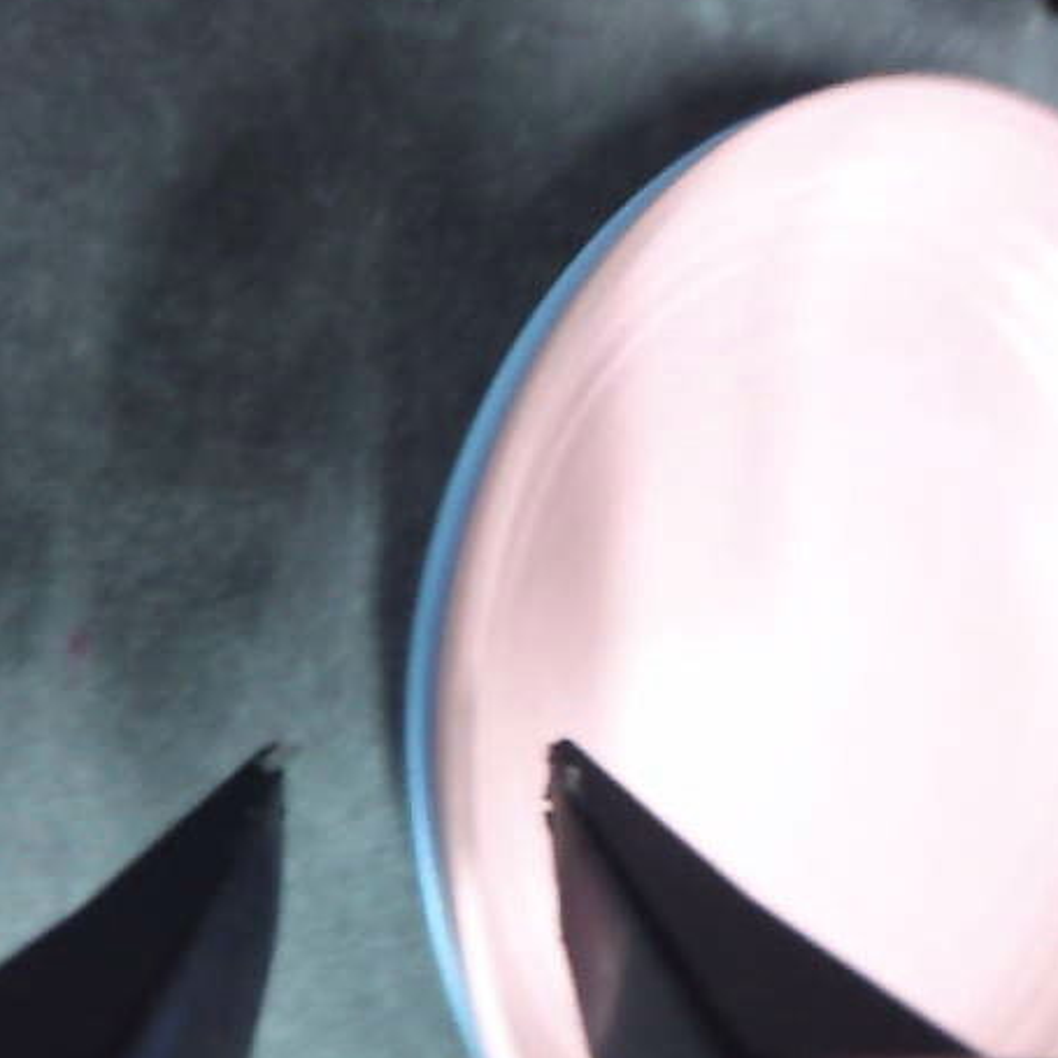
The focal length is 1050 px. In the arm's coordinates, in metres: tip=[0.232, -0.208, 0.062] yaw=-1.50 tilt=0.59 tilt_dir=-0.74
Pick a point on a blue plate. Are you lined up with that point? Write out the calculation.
Blue plate: pixel (431, 596)
Spot straight below the gripper: (313, 730)
Gap right in the image ≈ 0.008 m
Gap up in the image ≈ 0.020 m
Image right, in the arm's axes = (cos(yaw), sin(yaw)) = (cos(-1.50), sin(-1.50)) = (0.071, -0.997)
Image up, in the arm's axes = (-sin(yaw), cos(yaw)) = (0.997, 0.071)
Move = gap right × image right + gap up × image up = 0.008 × (0.071, -0.997) + 0.020 × (0.997, 0.071) = (0.021, -0.007) m
New position = tip + move = (0.232, -0.208) + (0.021, -0.007) = (0.253, -0.215) m
Length of the move = √(0.021² + (-0.007)²) = 0.022 m
Lined up (within 0.02 m)? 0.022 ≥ 0.02, so no
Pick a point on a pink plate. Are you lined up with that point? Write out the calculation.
Pink plate: pixel (821, 549)
Spot straight below the gripper: (313, 730)
Gap right in the image ≈ 0.091 m
Gap up in the image ≈ 0.027 m
Image right, in the arm's axes = (cos(yaw), sin(yaw)) = (cos(-1.50), sin(-1.50)) = (0.071, -0.997)
Image up, in the arm's axes = (-sin(yaw), cos(yaw)) = (0.997, 0.071)
Move = gap right × image right + gap up × image up = 0.091 × (0.071, -0.997) + 0.027 × (0.997, 0.071) = (0.033, -0.089) m
New position = tip + move = (0.232, -0.208) + (0.033, -0.089) = (0.265, -0.297) m
Length of the move = √(0.033² + (-0.089)²) = 0.095 m
Lined up (within 0.02 m)? 0.095 ≥ 0.02, so no
